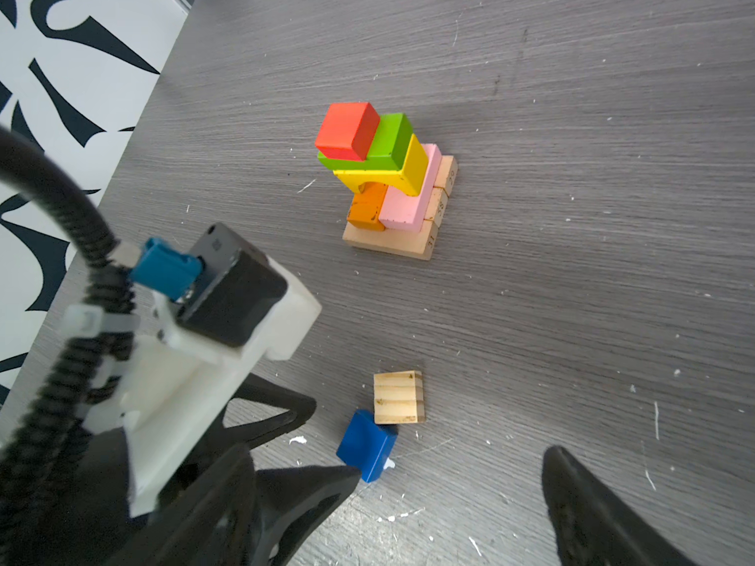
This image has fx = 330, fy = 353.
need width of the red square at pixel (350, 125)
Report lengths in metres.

0.034 metres.

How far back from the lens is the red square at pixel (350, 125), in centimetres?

19.9 centimetres.

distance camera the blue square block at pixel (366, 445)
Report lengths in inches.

8.3 inches.

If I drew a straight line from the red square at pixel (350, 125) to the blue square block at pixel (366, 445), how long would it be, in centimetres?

18.5 centimetres.

